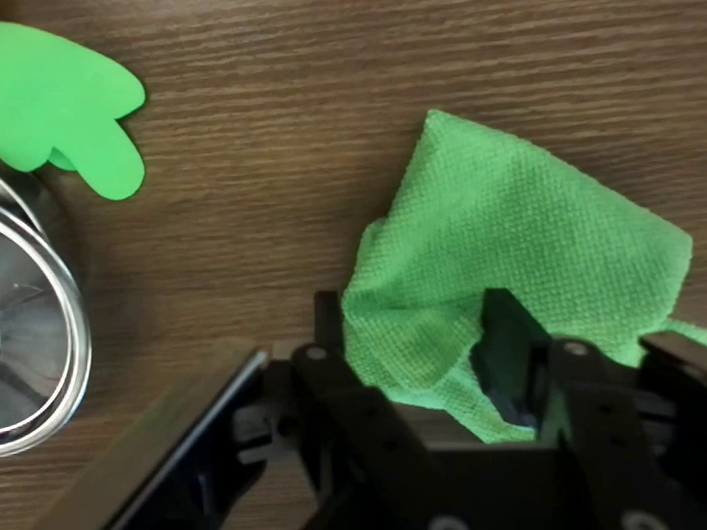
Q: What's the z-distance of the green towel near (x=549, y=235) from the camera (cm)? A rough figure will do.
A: 18cm
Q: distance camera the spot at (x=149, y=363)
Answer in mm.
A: 228mm
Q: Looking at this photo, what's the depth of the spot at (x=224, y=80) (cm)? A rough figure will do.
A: 19cm
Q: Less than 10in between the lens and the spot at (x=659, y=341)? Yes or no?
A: yes
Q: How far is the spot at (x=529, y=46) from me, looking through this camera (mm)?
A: 186mm
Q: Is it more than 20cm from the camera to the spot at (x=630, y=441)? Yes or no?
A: no
